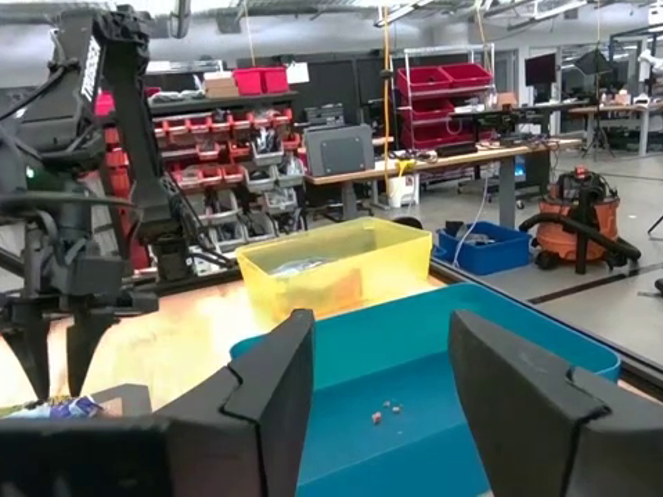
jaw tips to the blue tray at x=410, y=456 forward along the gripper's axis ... 11.1 cm
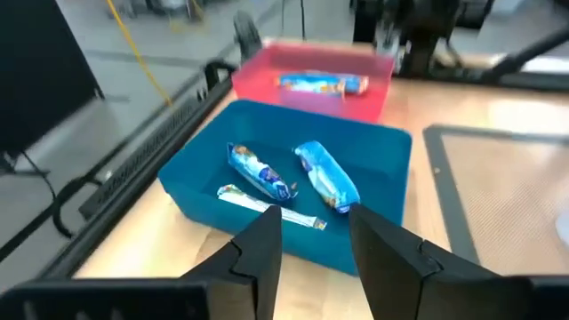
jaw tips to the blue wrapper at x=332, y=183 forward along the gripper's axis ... 22.9 cm
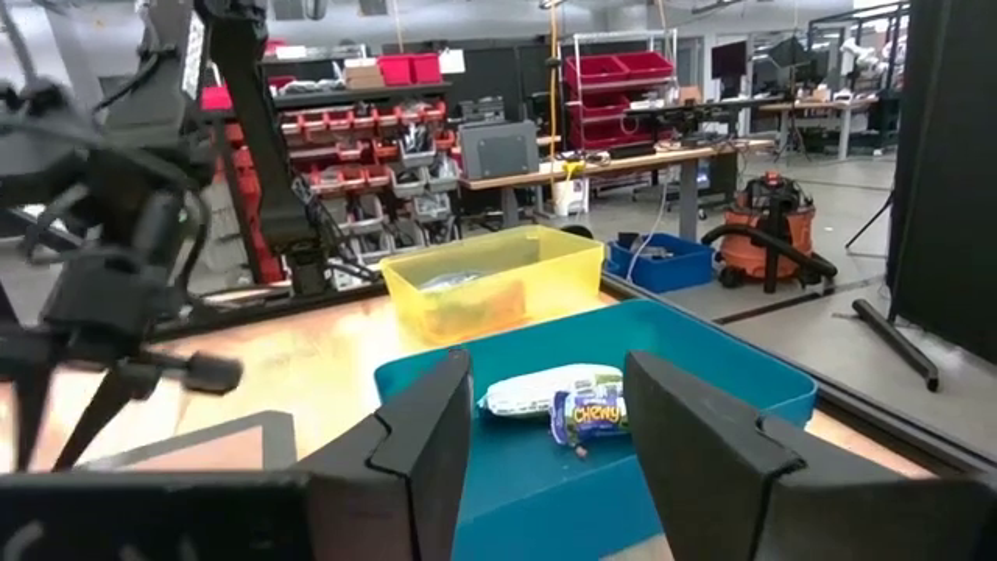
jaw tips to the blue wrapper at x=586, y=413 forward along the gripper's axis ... 22.6 cm
